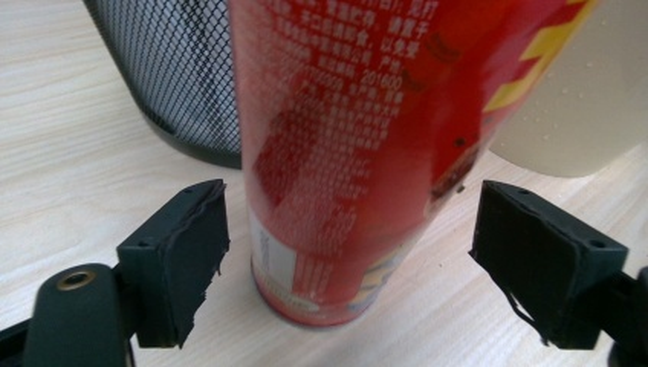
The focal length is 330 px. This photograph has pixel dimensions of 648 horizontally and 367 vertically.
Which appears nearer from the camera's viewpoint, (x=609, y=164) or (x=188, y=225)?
(x=188, y=225)

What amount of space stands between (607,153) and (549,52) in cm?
20.8

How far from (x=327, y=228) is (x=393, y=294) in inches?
4.15

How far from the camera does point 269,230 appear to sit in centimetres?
8.9

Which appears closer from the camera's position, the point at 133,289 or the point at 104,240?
the point at 133,289

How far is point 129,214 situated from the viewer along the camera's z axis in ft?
0.599

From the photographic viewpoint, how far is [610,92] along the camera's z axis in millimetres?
174

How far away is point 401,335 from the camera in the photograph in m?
0.155

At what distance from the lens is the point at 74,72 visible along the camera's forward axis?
0.248 m

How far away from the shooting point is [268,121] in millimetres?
77

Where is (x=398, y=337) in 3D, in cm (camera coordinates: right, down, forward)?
(3.5, 7.2, 15.4)

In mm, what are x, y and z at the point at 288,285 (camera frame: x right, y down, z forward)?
(-13, 38, 122)

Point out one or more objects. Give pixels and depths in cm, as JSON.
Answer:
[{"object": "can", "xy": [344, 153], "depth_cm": 6.2}]

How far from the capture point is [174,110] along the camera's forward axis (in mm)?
174

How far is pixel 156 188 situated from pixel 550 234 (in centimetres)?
19.3

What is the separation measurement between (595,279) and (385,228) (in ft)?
0.136

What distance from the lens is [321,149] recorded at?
0.062 metres

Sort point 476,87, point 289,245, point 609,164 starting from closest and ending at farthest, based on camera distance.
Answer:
point 476,87 < point 289,245 < point 609,164
